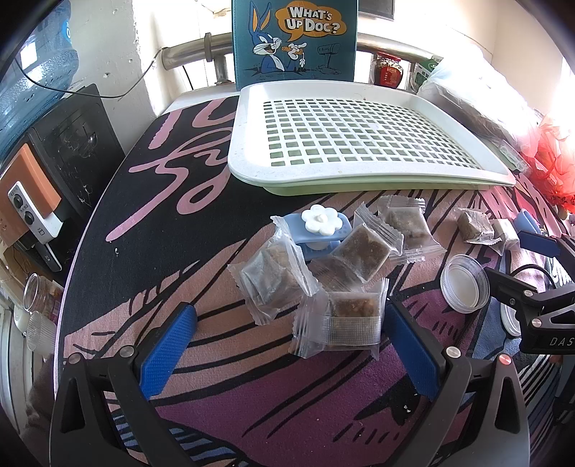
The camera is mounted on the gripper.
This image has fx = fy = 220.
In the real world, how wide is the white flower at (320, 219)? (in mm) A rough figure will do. 23 mm
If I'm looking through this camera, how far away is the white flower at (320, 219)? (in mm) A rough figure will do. 118 mm
